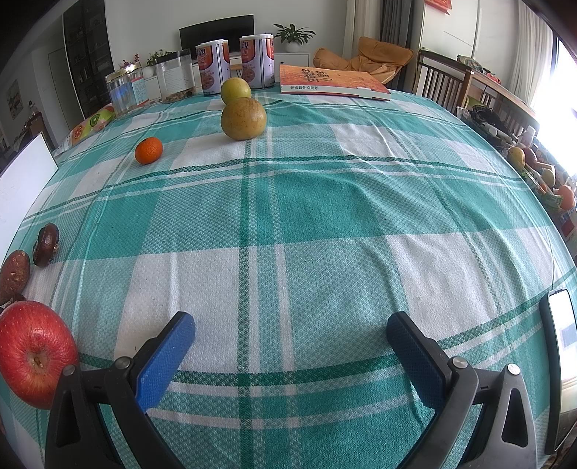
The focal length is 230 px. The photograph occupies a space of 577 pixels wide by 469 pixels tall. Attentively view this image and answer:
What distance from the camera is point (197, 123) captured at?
0.281 m

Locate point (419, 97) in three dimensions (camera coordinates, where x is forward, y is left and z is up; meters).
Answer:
(0.433, -0.332, 0.358)

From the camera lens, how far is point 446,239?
144mm

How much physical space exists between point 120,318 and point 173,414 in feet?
0.223

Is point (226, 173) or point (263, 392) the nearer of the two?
point (263, 392)

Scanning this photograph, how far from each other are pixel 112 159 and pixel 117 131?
0.149 meters

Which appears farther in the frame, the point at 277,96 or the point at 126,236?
the point at 277,96

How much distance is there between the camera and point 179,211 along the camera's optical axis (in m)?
0.164

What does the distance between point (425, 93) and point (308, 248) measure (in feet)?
7.530

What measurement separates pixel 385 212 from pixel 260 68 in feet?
1.264

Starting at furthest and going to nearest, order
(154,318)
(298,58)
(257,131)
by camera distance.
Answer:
(298,58)
(257,131)
(154,318)

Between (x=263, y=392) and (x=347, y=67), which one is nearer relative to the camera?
(x=263, y=392)

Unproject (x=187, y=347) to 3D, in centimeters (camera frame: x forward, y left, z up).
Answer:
(9.3, 5.0, -5.5)

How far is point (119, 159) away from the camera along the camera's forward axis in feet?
0.779

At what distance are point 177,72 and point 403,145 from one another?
45.2cm

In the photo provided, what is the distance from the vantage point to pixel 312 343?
0.337ft

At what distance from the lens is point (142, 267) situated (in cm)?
13.0

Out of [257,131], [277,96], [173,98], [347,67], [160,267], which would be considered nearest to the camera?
[160,267]

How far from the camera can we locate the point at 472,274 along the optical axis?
0.404 feet

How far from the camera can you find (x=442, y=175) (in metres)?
0.197

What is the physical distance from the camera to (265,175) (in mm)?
188

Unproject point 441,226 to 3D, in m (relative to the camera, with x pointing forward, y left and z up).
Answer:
(0.152, -0.122, 0.008)

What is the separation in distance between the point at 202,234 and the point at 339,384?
12.4 centimetres
